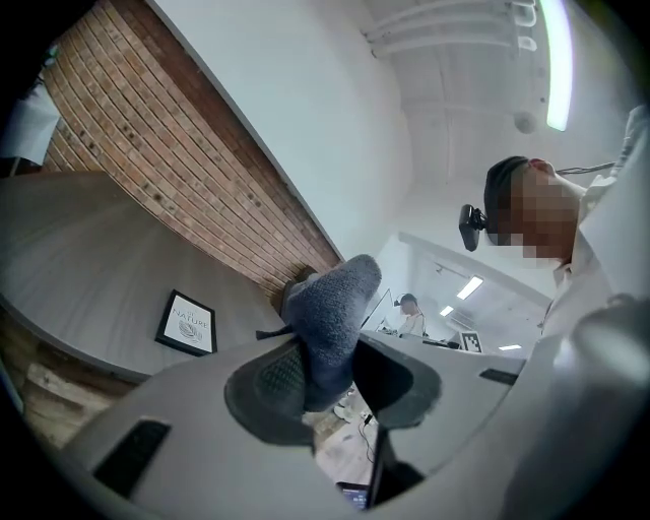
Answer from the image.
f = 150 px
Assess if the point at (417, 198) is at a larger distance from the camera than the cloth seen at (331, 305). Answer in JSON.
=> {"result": true}
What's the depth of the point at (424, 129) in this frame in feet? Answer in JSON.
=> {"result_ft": 4.2}
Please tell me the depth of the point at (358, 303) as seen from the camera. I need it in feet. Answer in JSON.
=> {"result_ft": 0.3}
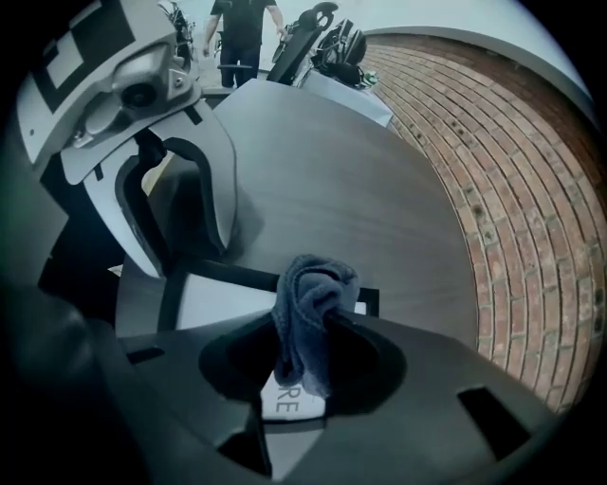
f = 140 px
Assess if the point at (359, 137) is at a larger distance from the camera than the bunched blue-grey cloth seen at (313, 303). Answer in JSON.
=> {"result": true}
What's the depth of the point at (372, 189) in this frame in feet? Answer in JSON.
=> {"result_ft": 0.7}
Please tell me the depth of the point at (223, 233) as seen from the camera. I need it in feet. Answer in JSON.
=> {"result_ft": 0.3}
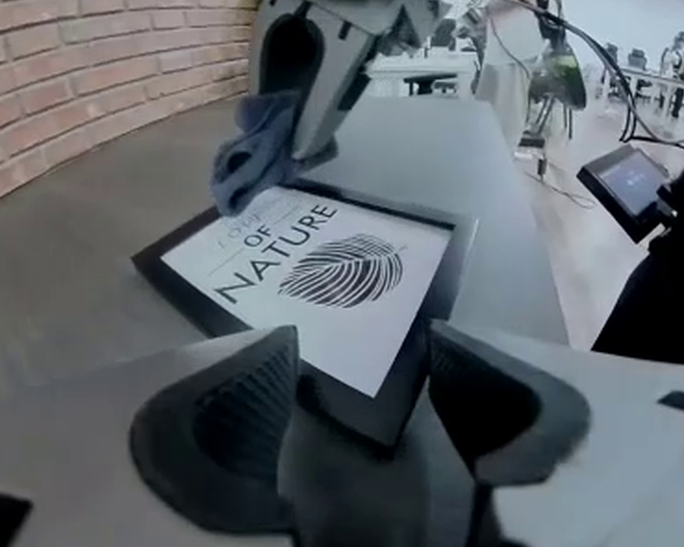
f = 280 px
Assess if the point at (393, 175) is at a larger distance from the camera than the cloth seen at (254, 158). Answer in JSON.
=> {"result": true}
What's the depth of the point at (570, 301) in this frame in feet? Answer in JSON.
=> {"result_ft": 3.3}
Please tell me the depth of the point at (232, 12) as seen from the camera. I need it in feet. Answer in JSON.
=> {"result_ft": 2.1}
